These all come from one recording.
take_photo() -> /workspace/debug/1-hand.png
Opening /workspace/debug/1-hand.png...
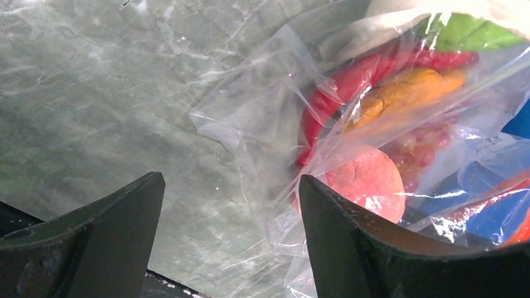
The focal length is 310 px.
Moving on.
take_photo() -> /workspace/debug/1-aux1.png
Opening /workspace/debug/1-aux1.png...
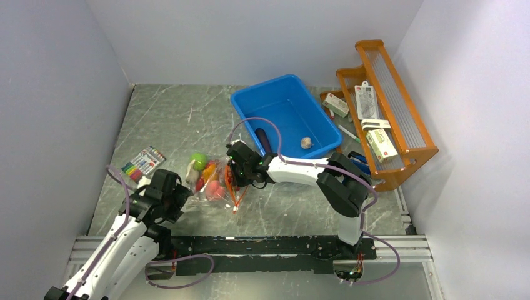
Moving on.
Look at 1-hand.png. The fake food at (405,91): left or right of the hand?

right

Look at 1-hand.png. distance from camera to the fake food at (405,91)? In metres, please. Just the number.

0.196

